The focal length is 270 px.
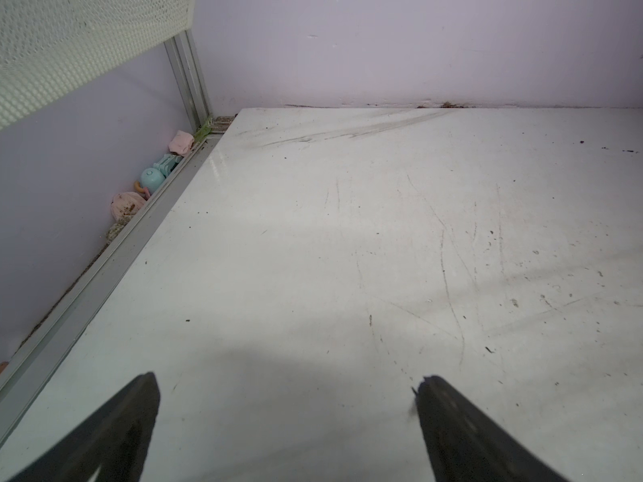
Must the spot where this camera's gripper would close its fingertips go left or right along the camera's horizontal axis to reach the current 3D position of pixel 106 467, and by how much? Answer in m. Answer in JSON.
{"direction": "left", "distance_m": 0.050}

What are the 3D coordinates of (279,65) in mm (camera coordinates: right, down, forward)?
(-63, -238, 383)

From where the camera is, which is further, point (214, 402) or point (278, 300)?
point (278, 300)

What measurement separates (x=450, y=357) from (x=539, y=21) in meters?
0.362

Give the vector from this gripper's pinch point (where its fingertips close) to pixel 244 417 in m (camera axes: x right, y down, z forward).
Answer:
(-0.033, 0.044, 0.055)

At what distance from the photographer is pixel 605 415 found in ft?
0.510

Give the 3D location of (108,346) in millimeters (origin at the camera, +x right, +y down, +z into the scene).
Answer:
(-149, 69, 175)

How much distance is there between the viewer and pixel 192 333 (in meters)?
0.181

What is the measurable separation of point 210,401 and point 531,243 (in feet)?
0.835

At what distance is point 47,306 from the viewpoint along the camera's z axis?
236 millimetres

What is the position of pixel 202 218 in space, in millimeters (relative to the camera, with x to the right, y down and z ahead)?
(-119, -21, 257)

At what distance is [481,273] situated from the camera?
0.212 m

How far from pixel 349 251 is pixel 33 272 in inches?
11.41

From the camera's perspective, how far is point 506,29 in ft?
1.076

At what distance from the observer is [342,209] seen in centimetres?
26.0

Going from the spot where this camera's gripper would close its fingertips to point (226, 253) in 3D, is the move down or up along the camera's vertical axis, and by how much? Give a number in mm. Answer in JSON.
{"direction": "up", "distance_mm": 39}

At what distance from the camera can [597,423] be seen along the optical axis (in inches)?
6.03

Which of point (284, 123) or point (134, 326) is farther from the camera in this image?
point (284, 123)

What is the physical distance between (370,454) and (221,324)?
0.375 ft

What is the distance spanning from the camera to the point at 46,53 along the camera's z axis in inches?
4.58

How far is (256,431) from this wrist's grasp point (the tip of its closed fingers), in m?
0.075

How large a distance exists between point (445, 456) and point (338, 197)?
21.2cm

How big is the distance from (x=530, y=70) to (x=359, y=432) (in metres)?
0.420

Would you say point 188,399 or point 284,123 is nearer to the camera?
point 188,399

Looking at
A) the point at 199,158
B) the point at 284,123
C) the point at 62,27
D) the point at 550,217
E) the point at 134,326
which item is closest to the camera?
the point at 62,27

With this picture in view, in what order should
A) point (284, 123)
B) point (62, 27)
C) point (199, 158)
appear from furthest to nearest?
point (284, 123) → point (199, 158) → point (62, 27)

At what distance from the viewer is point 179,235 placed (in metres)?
0.243
